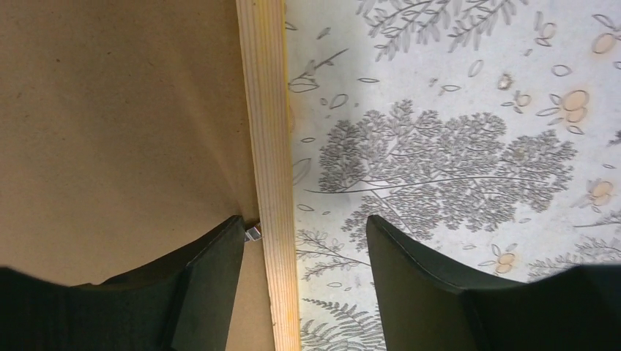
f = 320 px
Comparing the surface at <97, 257> and the surface at <225, 36>, the smaller distance from the camera belongs to the surface at <225, 36>.
Between the surface at <170, 161> and the surface at <174, 107>, the distance is 2.5 centimetres.
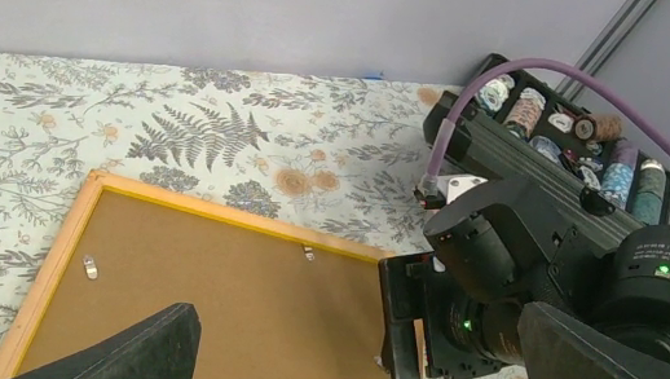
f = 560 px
Comparing the surface at <137, 366> and the surface at <335, 145>, the smaller distance from the camera belongs to the surface at <137, 366>.
Between the surface at <137, 366> and the surface at <263, 71>, the distance is 64.9 centimetres.
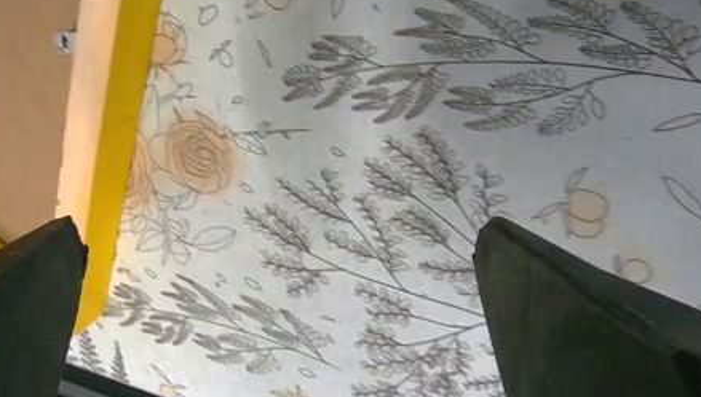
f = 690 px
Comparing the surface at <674, 222> and the surface at <213, 145>, the smaller distance from the camera belongs to the surface at <674, 222>.
Between the surface at <559, 354> and the surface at <639, 278>, the distance is 8.1 centimetres.
